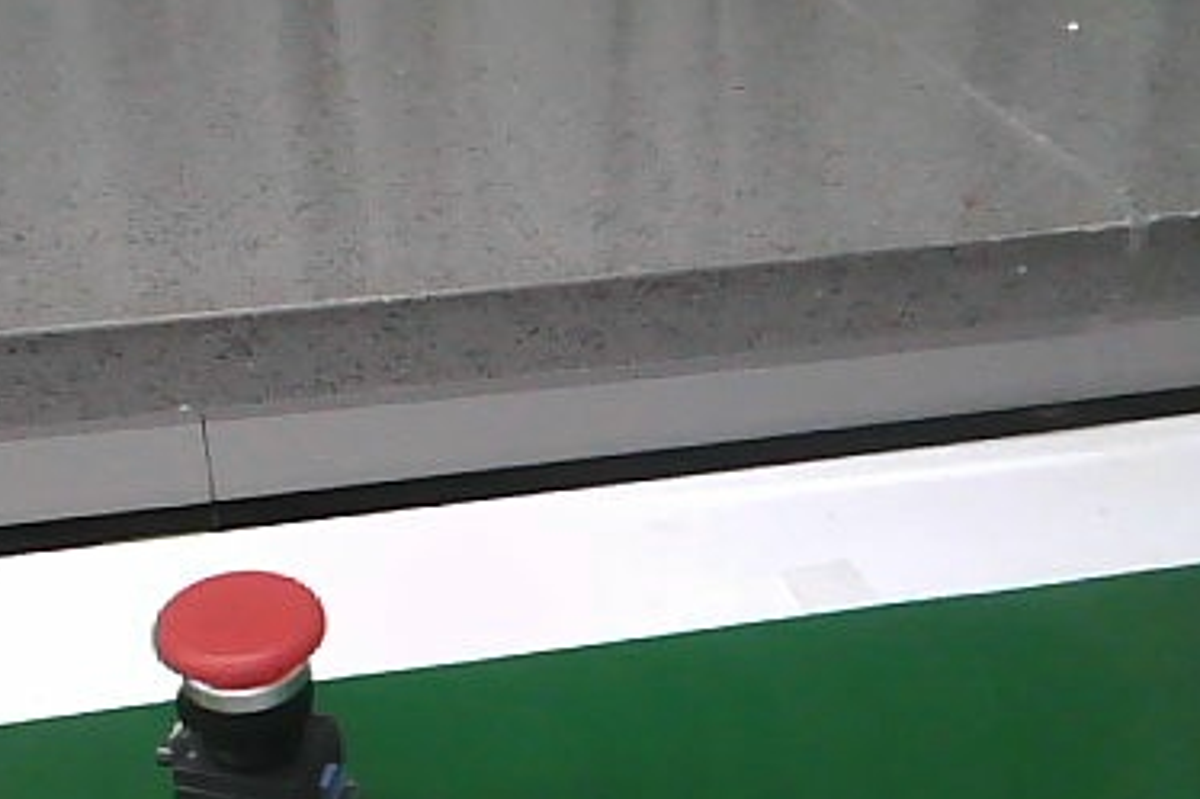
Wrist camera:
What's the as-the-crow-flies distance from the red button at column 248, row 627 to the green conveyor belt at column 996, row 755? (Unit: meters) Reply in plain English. Straight line: 0.200 m.
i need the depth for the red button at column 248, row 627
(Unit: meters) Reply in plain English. Close to 0.338 m.
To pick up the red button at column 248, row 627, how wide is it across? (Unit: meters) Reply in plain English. Close to 0.036 m.
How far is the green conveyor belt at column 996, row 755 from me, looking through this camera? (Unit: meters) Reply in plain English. About 0.407 m.
